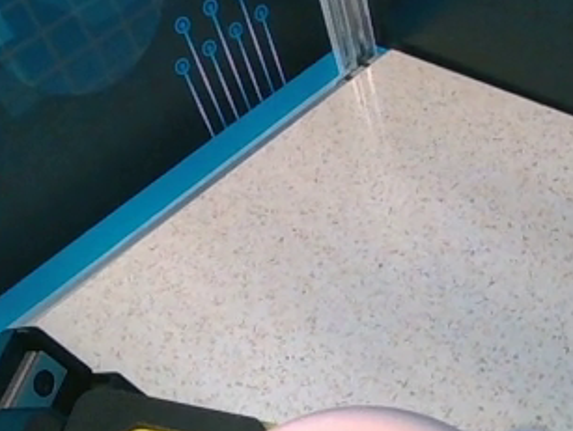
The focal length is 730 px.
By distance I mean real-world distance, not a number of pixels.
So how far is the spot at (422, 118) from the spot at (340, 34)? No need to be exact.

7 inches

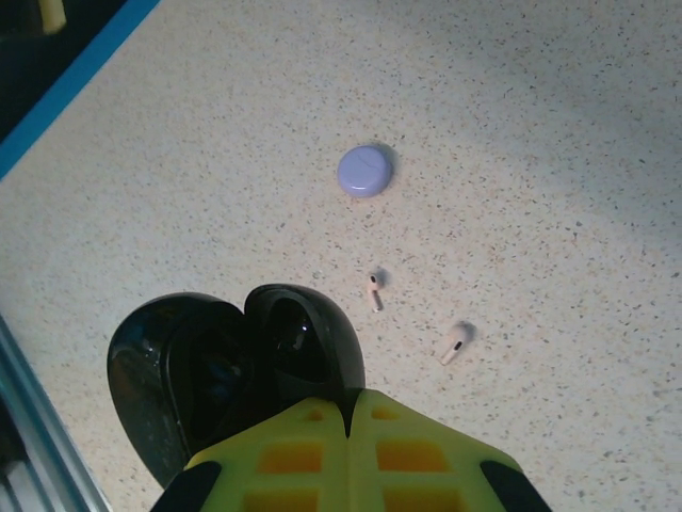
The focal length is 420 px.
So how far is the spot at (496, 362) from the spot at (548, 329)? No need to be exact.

2 inches

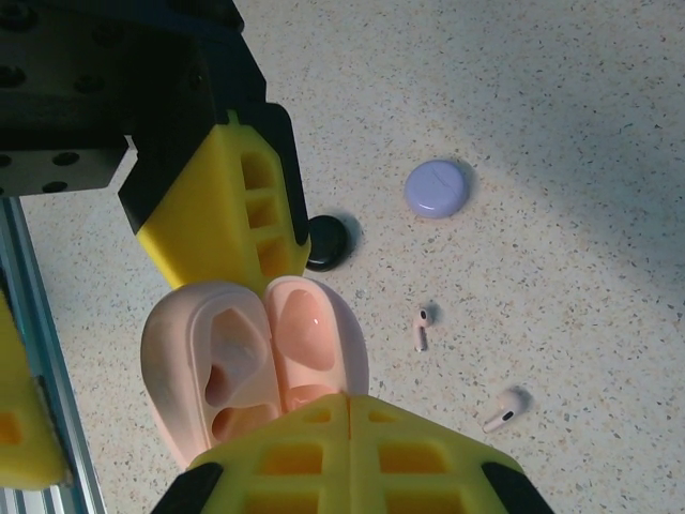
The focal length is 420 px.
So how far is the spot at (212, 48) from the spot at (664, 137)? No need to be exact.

13 inches

